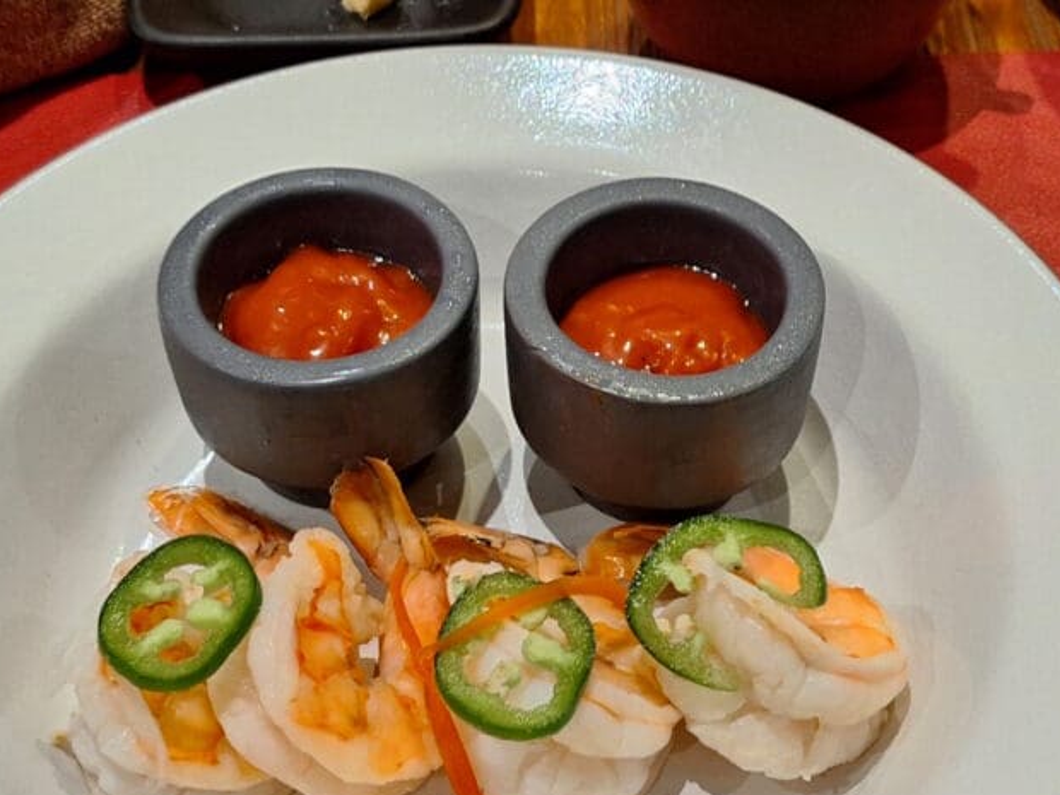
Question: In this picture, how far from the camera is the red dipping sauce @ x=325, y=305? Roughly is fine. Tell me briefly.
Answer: About 13in.

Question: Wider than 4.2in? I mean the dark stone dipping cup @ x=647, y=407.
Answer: Nope.

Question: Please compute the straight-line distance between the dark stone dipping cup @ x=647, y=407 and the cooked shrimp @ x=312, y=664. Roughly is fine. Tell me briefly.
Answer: My estimate is 3in.

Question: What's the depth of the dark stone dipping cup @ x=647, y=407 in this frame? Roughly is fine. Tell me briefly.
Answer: Depth: 13in.

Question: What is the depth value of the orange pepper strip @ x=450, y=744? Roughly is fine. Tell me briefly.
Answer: That's 12in.

